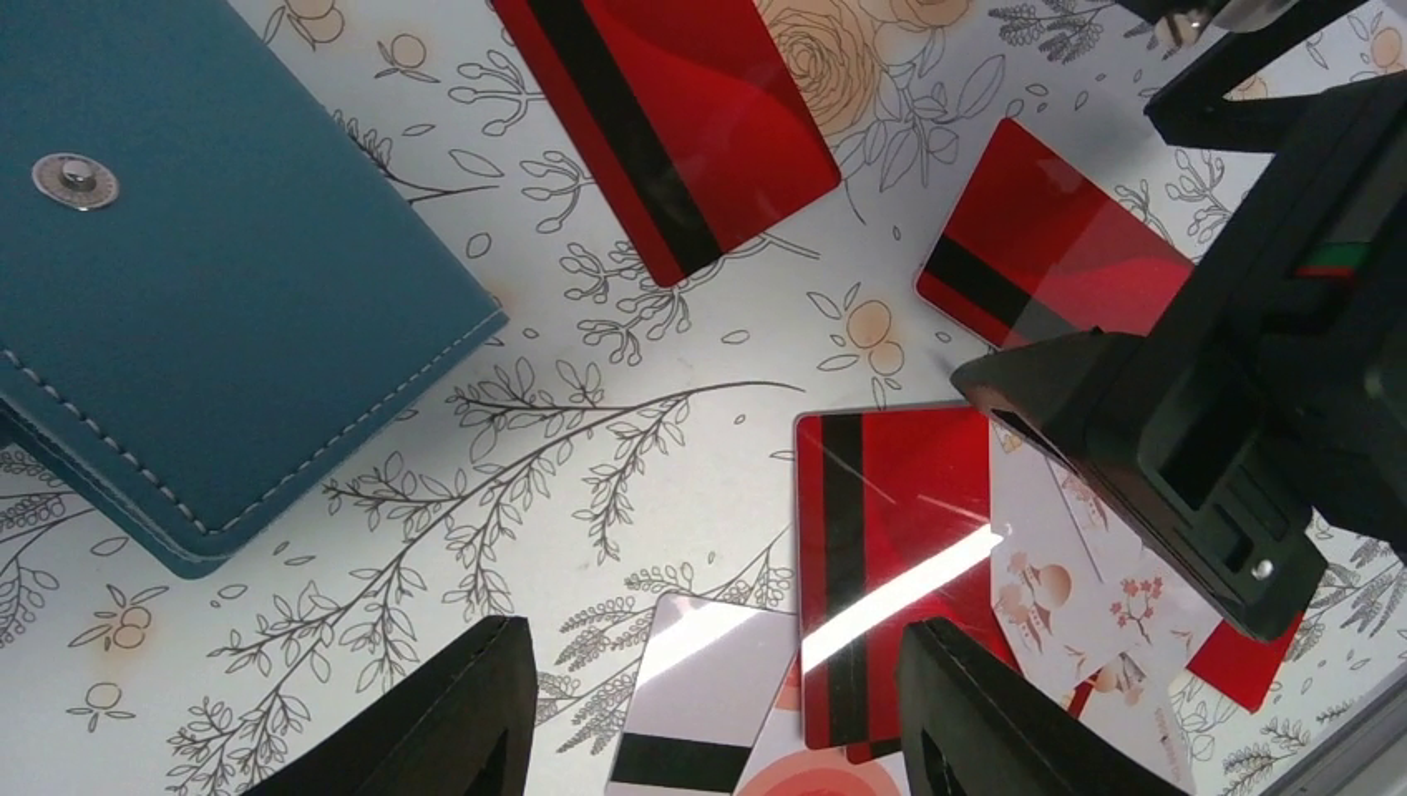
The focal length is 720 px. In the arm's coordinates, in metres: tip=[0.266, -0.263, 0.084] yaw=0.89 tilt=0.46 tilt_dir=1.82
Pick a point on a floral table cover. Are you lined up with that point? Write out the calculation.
Floral table cover: at (573, 488)
Spot straight below the gripper: (626, 522)
Offset right in the image ≈ -0.013 m
Offset up in the image ≈ 0.009 m
Image right, in the arm's axes = (cos(yaw), sin(yaw)) = (cos(0.89), sin(0.89)) = (0.629, 0.777)
Image up, in the arm's axes = (-sin(yaw), cos(yaw)) = (-0.777, 0.629)
Move = offset right × image right + offset up × image up = -0.013 × (0.629, 0.777) + 0.009 × (-0.777, 0.629) = (-0.015, -0.004) m
New position = tip + move = (0.266, -0.263) + (-0.015, -0.004) = (0.251, -0.267) m
Length of the move = √((-0.015)² + (-0.004)²) = 0.016 m
Lined up (within 0.02 m)? 0.016 < 0.02, so yes
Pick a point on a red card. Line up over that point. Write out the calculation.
Red card: at (891, 465)
Spot straight below the gripper: (626, 522)
Offset right in the image ≈ 0.068 m
Offset up in the image ≈ 0.010 m
Image right, in the arm's axes = (cos(yaw), sin(yaw)) = (cos(0.89), sin(0.89)) = (0.629, 0.777)
Image up, in the arm's axes = (-sin(yaw), cos(yaw)) = (-0.777, 0.629)
Move = offset right × image right + offset up × image up = 0.068 × (0.629, 0.777) + 0.010 × (-0.777, 0.629) = (0.035, 0.059) m
New position = tip + move = (0.266, -0.263) + (0.035, 0.059) = (0.301, -0.204) m
Length of the move = √(0.035² + 0.059²) = 0.069 m
Lined up already (within 0.02 m)? 0.069 ≥ 0.02, so no
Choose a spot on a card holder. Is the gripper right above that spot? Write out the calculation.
Card holder: at (236, 310)
Spot straight below the gripper: (626, 522)
Offset right in the image ≈ -0.067 m
Offset up in the image ≈ 0.048 m
Image right, in the arm's axes = (cos(yaw), sin(yaw)) = (cos(0.89), sin(0.89)) = (0.629, 0.777)
Image up, in the arm's axes = (-sin(yaw), cos(yaw)) = (-0.777, 0.629)
Move = offset right × image right + offset up × image up = -0.067 × (0.629, 0.777) + 0.048 × (-0.777, 0.629) = (-0.079, -0.022) m
New position = tip + move = (0.266, -0.263) + (-0.079, -0.022) = (0.187, -0.285) m
Length of the move = √((-0.079)² + (-0.022)²) = 0.082 m
Lined up (within 0.02 m)? 0.082 ≥ 0.02, so no
